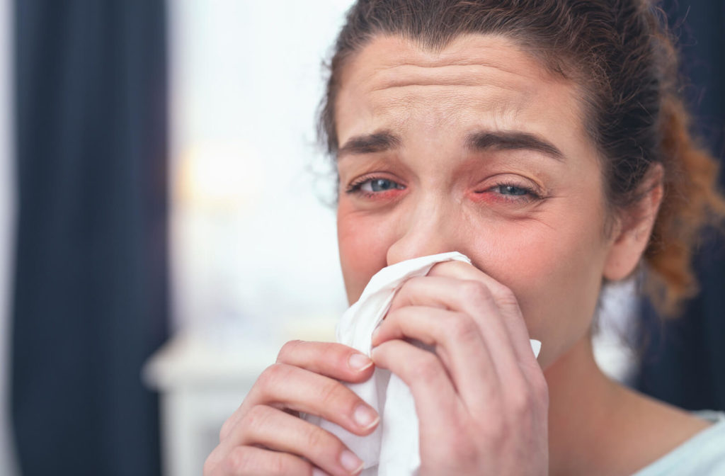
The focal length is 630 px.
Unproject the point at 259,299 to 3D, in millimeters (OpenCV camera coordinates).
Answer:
(-536, 318, 3301)

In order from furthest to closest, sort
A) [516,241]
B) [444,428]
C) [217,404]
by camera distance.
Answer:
[217,404] > [516,241] > [444,428]

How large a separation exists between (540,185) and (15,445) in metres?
3.24

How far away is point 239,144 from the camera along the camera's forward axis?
10.8 ft

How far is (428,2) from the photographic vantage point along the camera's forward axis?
110 cm

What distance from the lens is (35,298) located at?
3262 millimetres

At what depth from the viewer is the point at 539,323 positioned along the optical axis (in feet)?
3.37

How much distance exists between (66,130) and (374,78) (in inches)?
103

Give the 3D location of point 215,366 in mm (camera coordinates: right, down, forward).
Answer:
(-594, 520, 2566)

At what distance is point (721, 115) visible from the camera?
258 centimetres

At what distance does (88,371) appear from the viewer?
3.33 metres

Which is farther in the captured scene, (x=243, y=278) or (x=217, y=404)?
(x=243, y=278)

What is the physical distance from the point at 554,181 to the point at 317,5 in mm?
2504

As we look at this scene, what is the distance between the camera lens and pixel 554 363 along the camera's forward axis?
1.21 metres

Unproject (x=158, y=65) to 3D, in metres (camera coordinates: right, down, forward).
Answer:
(-1.04, -0.88, 3.23)

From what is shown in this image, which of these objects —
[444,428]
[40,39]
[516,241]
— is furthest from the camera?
[40,39]

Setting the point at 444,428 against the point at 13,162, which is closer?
the point at 444,428

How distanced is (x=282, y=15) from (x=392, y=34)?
231cm

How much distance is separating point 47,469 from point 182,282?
119cm

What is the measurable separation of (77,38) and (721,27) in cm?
299

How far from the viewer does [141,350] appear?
3.26 m

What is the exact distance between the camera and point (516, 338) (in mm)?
856

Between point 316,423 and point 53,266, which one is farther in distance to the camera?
point 53,266
